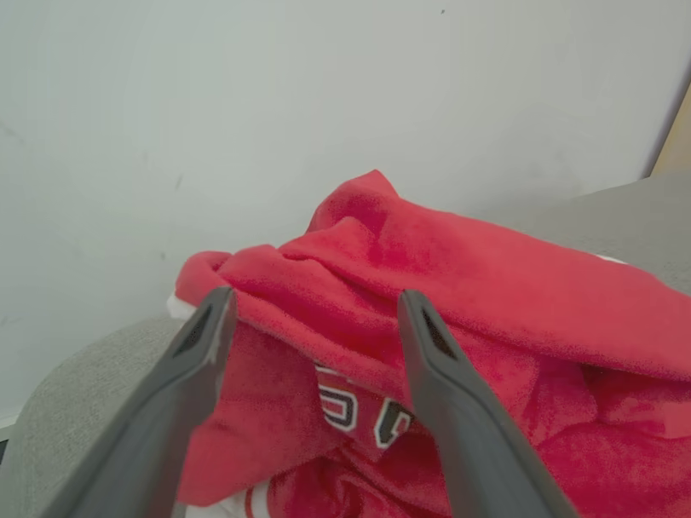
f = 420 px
- If you measured from the camera, would the spot at pixel (661, 85) or the spot at pixel (481, 108) be closer?
- The spot at pixel (481, 108)
- If you measured from the camera, would the spot at pixel (122, 250) or the spot at pixel (383, 90) be closer?
- The spot at pixel (122, 250)
- If you measured from the camera, would the spot at pixel (395, 66) or the spot at pixel (98, 468) be closer?
- The spot at pixel (98, 468)
- For this image, determine the depth of the spot at pixel (37, 184). Roughly is fine.
- Approximately 15 inches
- What distance is there between the spot at pixel (383, 90) and the spot at pixel (37, 184)? Roughly is fine.
- Approximately 16 inches
- How far is the spot at pixel (481, 108) to the spot at pixel (98, 468)? Roughly is fine.
- Approximately 28 inches
